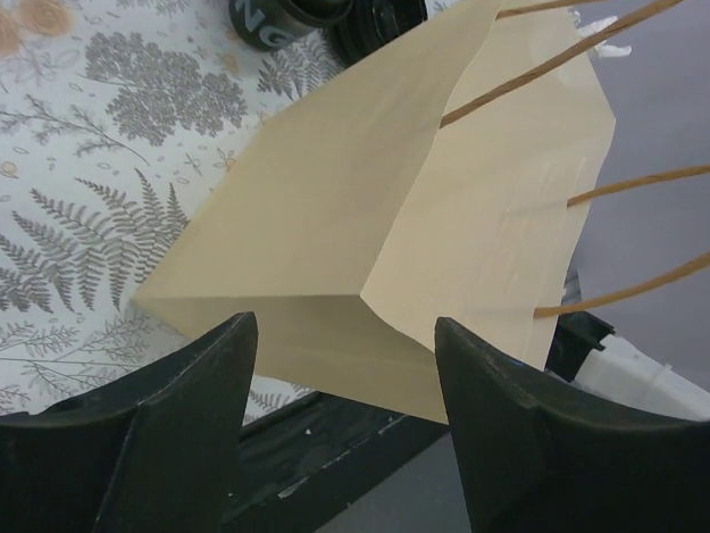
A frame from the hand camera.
(1) In terms of depth, which comes first from the camera: the point at (249,454) or the point at (314,178)?
Solution: the point at (314,178)
(2) Can you measure the point at (365,519) to the point at (345,33)? Roughly is fine.
Solution: about 0.51 m
(3) Find which of the point at (635,253) and the point at (425,348) lies farther from the camera.
Solution: the point at (635,253)
(4) Please determine how far apart the point at (425,348) and the point at (635,253) are. Roughly is fine.
Solution: about 0.72 m
(5) Is the point at (365,519) more in the foreground than the point at (95,260)?
Solution: no
(6) Guess how far the point at (345,33) is from the lens. Roughly is fine.
Solution: about 0.45 m
(7) Could you tell me how far apart the point at (95,260) and the point at (314,178) really are? Roughly is fine.
Solution: about 0.19 m
